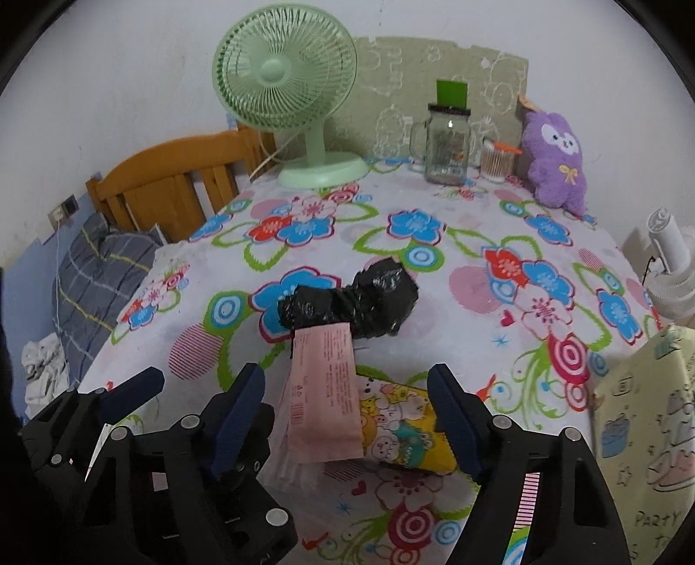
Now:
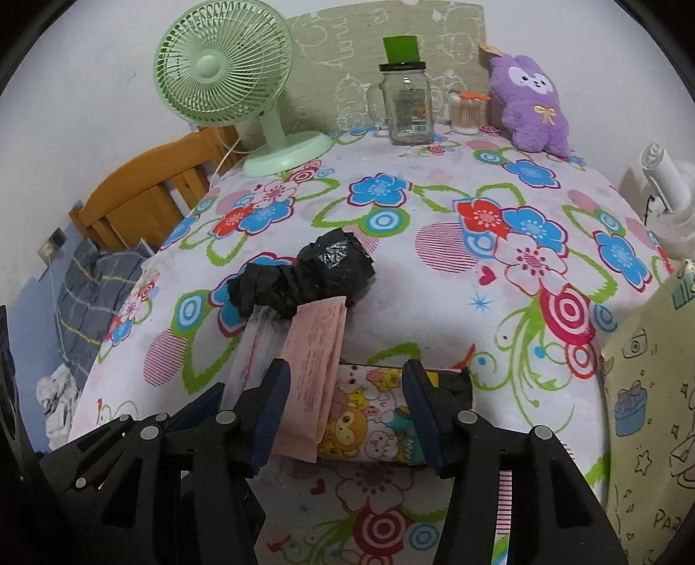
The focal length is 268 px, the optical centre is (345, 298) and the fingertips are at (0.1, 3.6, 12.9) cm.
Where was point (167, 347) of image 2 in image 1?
[199, 342]
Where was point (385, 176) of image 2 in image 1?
[421, 212]
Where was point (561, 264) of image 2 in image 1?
[568, 316]
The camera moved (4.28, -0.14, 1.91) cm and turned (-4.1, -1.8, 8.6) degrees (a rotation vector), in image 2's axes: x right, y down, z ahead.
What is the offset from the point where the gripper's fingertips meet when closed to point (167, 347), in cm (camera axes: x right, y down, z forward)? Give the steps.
In image 1: (199, 342)
Lens distortion: too large to triangulate
Depth ≈ 20.1 cm
Right of the camera ≈ -16.1 cm
Down from the camera ≈ 4.5 cm
From the fingertips = (right, down, depth) − fingertips = (-16.1, 4.5, 20.1) − (0.1, 3.6, 12.9) = (-16.2, 0.9, 7.2) cm
Between the fingers? no
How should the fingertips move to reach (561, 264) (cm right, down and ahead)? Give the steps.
In image 1: (568, 316)
Lens distortion: too large to triangulate
Depth ≈ 16.9 cm
Right of the camera ≈ 18.1 cm
Down from the camera ≈ -2.8 cm
From the fingertips = (right, down, depth) − fingertips = (18.1, -2.8, 16.9) − (0.1, 3.6, 12.9) = (18.0, -6.4, 4.0) cm
Between the fingers? no
